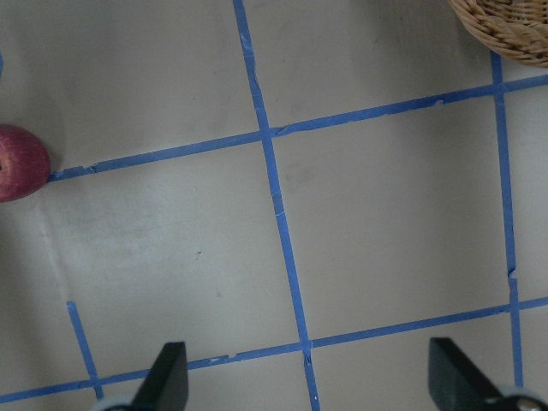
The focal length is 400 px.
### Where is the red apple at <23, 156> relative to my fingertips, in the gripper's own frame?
24.0 centimetres left; 8.0 centimetres up; 20.7 centimetres forward.

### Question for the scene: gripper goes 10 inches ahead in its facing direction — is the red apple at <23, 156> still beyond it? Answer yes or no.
No.

